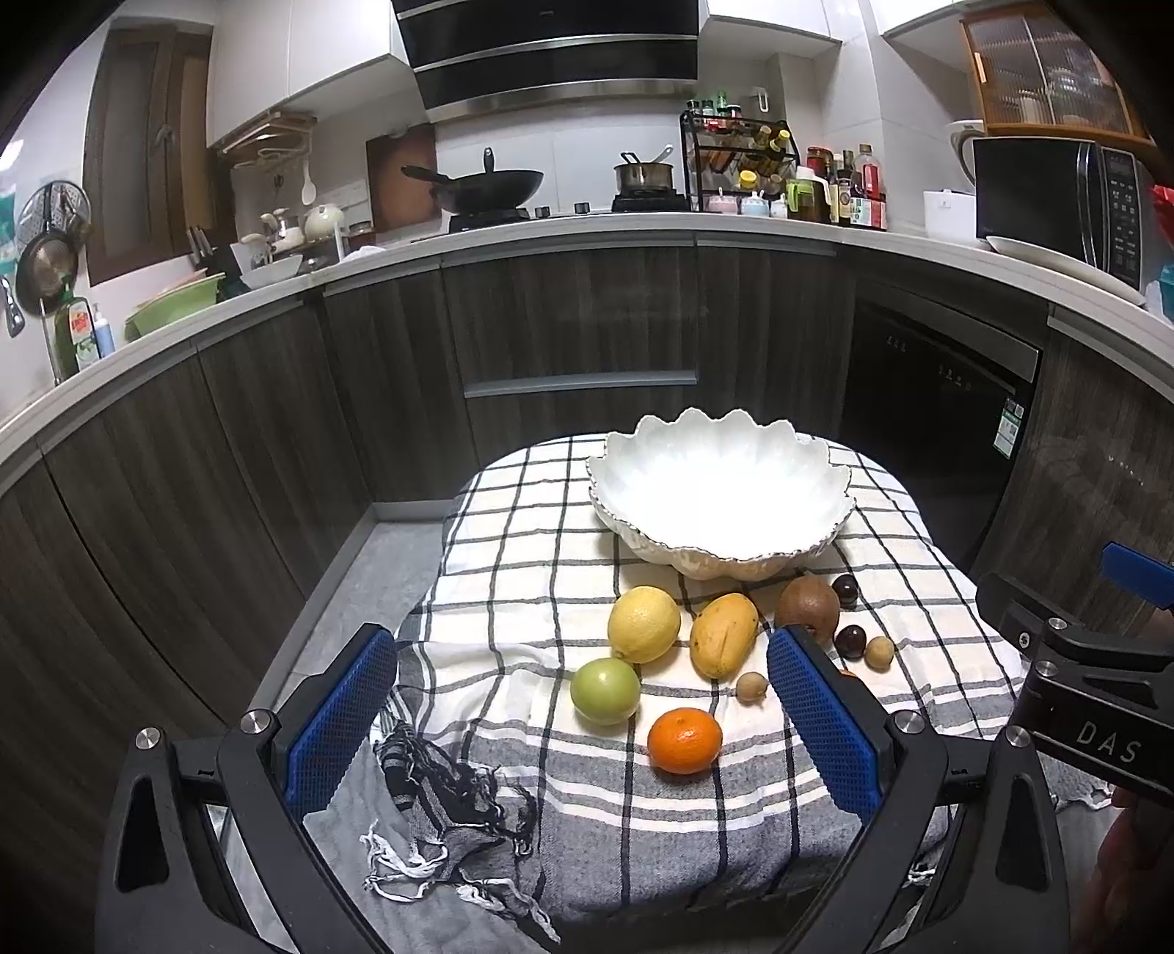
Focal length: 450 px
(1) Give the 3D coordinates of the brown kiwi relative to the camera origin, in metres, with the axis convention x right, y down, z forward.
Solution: (0.178, 0.083, 0.316)
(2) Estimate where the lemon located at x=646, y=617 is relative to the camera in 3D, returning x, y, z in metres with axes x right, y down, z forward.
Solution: (0.047, 0.087, 0.324)
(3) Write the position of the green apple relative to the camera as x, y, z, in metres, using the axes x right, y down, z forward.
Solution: (0.016, 0.126, 0.278)
